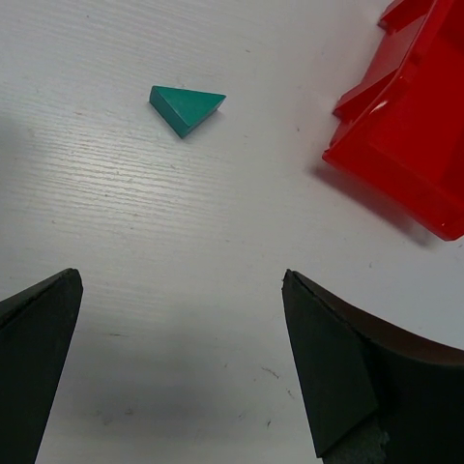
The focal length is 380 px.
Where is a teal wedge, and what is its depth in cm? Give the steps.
Pixel: (188, 108)
Edges: (182, 137), (188, 90)
Apparent size = √((188 − 182)² + (137 − 90)²) = 47 px
Actual size ≈ 3.2 cm
Distance = focal length × actual size ÷ apparent size = 380 × 3.2 ÷ 47 = 25.9 cm
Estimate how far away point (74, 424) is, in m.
0.244
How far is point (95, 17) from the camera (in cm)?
25.7
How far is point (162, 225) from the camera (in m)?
0.262
